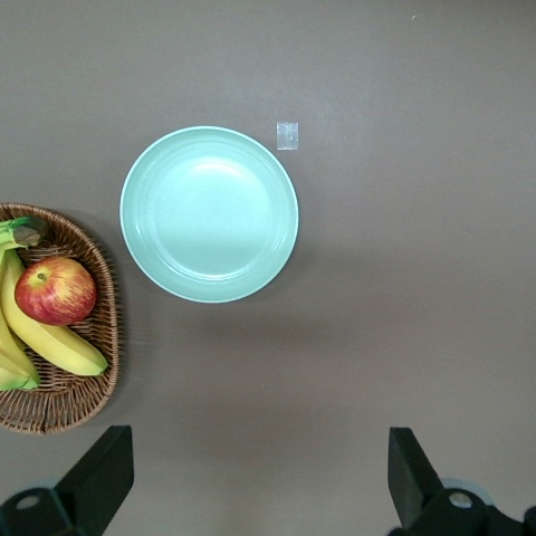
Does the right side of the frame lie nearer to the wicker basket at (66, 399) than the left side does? No.
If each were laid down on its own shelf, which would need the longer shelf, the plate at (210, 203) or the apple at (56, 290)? The plate.
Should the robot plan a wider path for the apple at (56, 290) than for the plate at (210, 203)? No.
